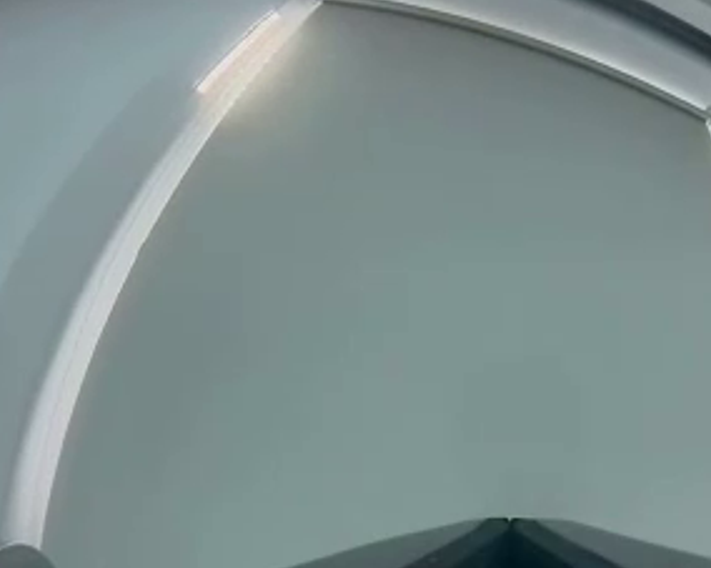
> Of the spot at (589, 369) and the spot at (531, 136), which one is farther from the camera?
the spot at (531, 136)
> ok so the spot at (469, 429) and the spot at (654, 286), which one is further away from the camera in this shot
the spot at (654, 286)
> From the camera's point of view, is the spot at (689, 23) more than 39 cm away?
yes
> How much is the distance from the spot at (271, 106) to the spot at (689, 23)? (in cm)
151.2 cm
> What's the depth to the spot at (489, 253)? (in cm)
67.3 cm
> So how far away from us is the spot at (271, 106) in this picture? (in cm)
91.2 cm
> Between the spot at (654, 286) and the spot at (469, 429), how far is it? (in cm)
53.2 cm
> How far would I have to move to get from the spot at (531, 136) to the spot at (489, 253) in a straight line? (in cm)
43.3 cm
